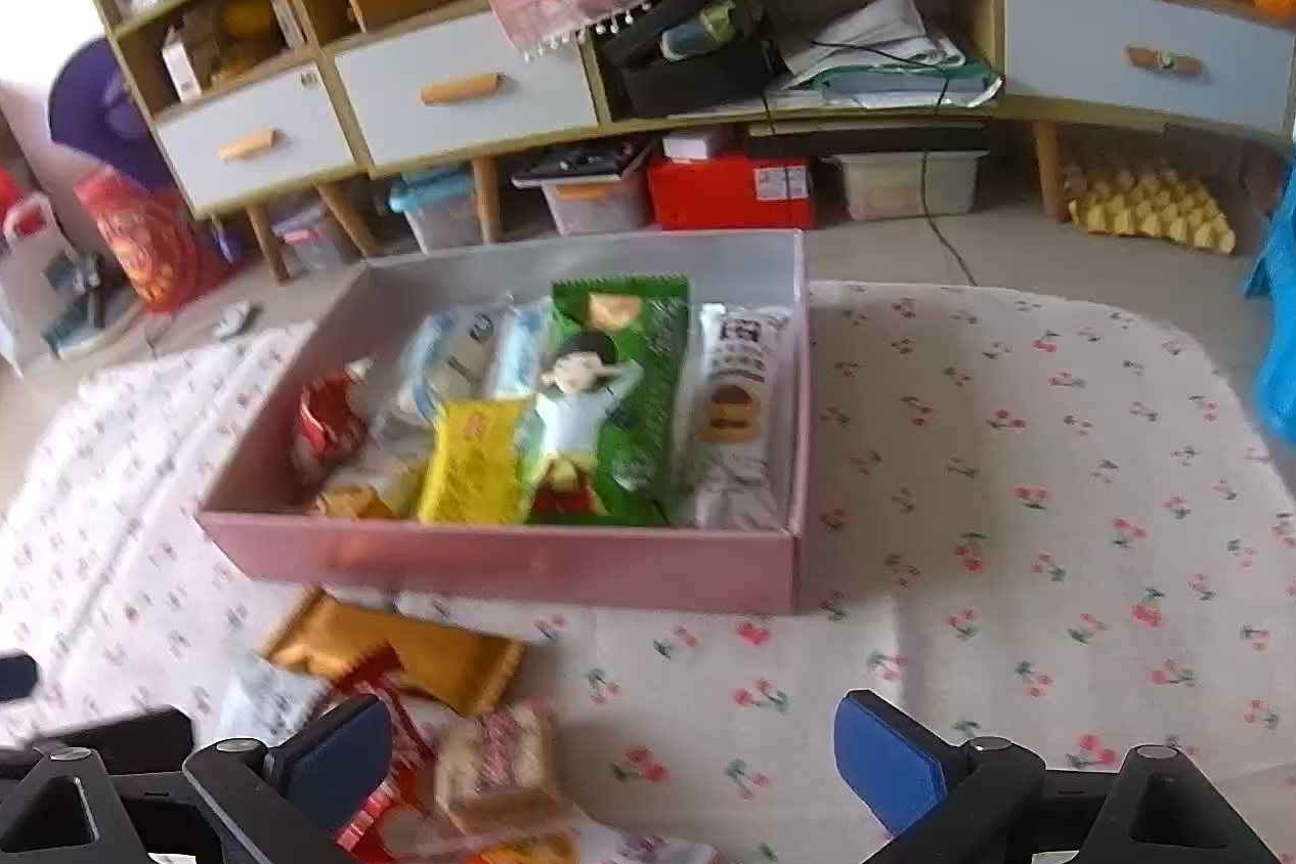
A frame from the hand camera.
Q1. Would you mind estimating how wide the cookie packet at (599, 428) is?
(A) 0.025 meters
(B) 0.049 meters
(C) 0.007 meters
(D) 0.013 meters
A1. (B)

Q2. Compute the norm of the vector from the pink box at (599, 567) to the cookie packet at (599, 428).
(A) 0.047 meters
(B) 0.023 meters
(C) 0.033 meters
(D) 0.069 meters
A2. (A)

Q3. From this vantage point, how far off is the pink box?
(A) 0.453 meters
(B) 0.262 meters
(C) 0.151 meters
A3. (B)

